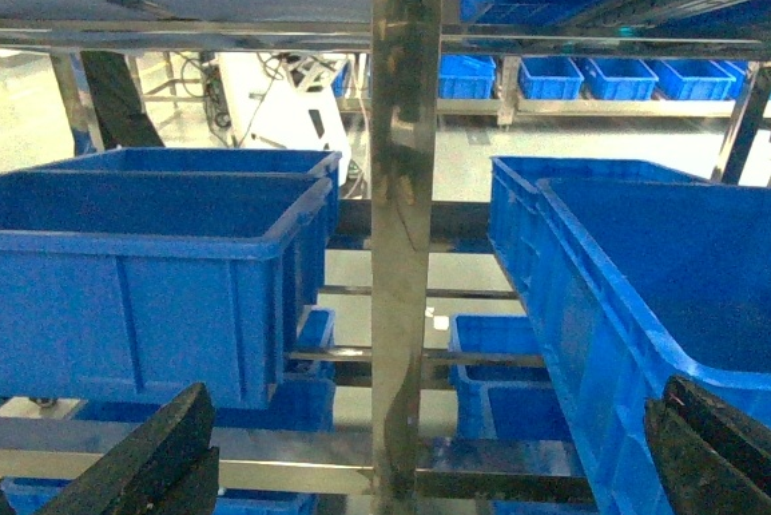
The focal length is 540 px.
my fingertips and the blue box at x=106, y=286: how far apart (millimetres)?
Distance is 450 millimetres.
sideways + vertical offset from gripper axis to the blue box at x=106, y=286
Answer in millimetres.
It's 254 millimetres left and 184 millimetres down in the gripper's frame.
